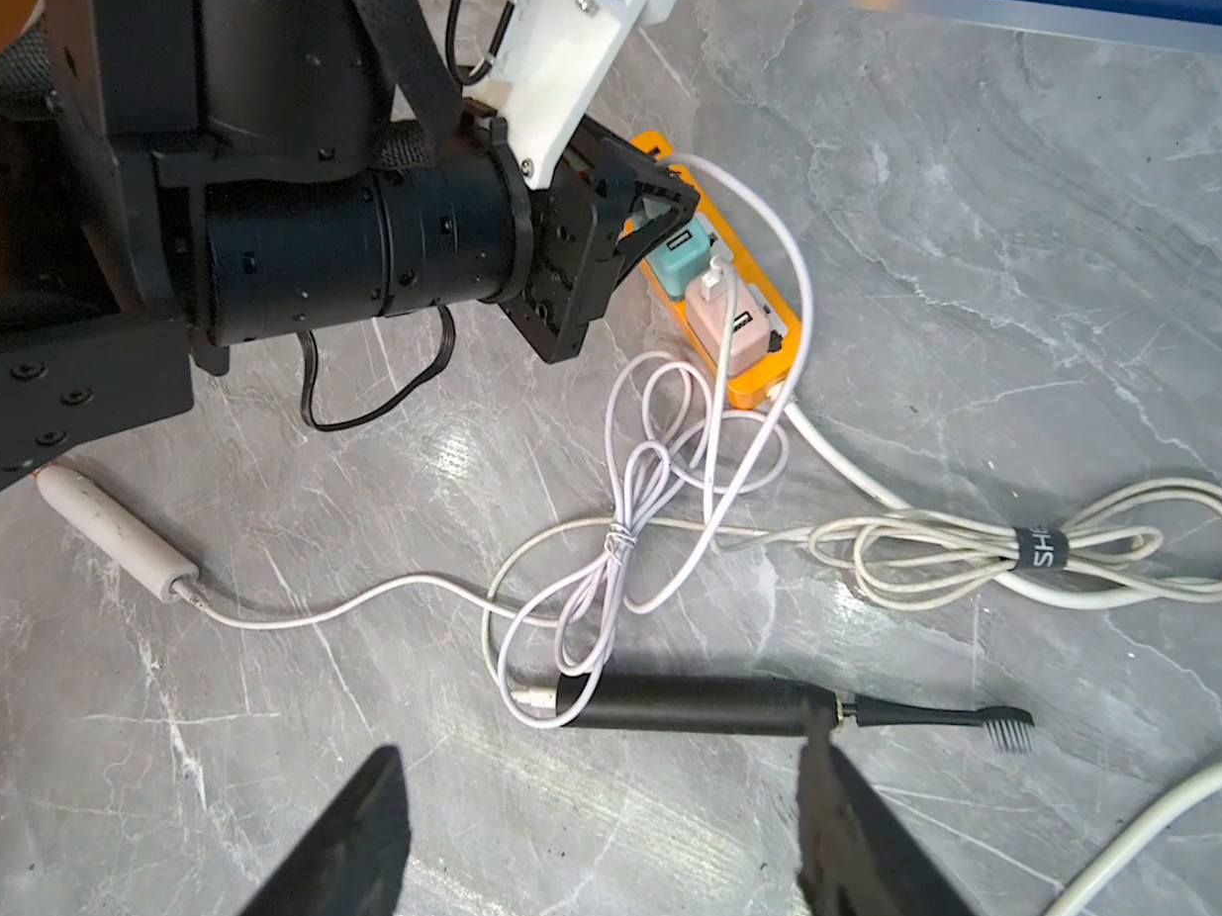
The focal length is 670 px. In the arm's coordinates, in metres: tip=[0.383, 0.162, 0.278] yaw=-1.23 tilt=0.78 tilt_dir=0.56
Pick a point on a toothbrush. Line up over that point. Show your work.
Toothbrush: at (688, 705)
Going straight down, the gripper lands at: (714, 664)
Offset right in the picture ≈ -0.012 m
Offset up in the picture ≈ -0.017 m
Picture right, in the arm's axes = (cos(yaw), sin(yaw)) = (cos(-1.23), sin(-1.23)) = (0.334, -0.942)
Picture up, in the arm's axes = (-sin(yaw), cos(yaw)) = (0.942, 0.334)
Move = offset right × picture right + offset up × picture up = -0.012 × (0.334, -0.942) + (-0.017) × (0.942, 0.334) = (-0.020, 0.006) m
Goal = tip + move = (0.383, 0.162) + (-0.020, 0.006) = (0.363, 0.168) m
Distance to move = √((-0.020)² + 0.006²) = 0.021 m
Lined up before moving (within 0.02 m)? 0.021 ≥ 0.02, so no
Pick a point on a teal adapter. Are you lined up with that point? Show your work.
Teal adapter: at (673, 255)
Going straight down, the gripper lands at: (714, 664)
Offset right in the picture ≈ -0.010 m
Offset up in the picture ≈ 0.178 m
Picture right, in the arm's axes = (cos(yaw), sin(yaw)) = (cos(-1.23), sin(-1.23)) = (0.334, -0.942)
Picture up, in the arm's axes = (-sin(yaw), cos(yaw)) = (0.942, 0.334)
Move = offset right × picture right + offset up × picture up = -0.010 × (0.334, -0.942) + 0.178 × (0.942, 0.334) = (0.164, 0.069) m
Goal = tip + move = (0.383, 0.162) + (0.164, 0.069) = (0.547, 0.231) m
Distance to move = √(0.164² + 0.069²) = 0.178 m
Lined up (within 0.02 m)? 0.178 ≥ 0.02, so no
